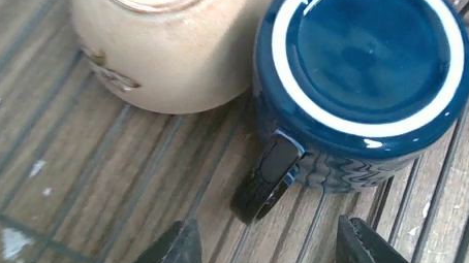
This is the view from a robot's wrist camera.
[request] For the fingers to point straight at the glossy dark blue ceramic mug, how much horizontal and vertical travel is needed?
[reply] 3.5 cm to the right and 2.2 cm up
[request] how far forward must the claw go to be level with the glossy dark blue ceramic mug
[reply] About 7.0 cm
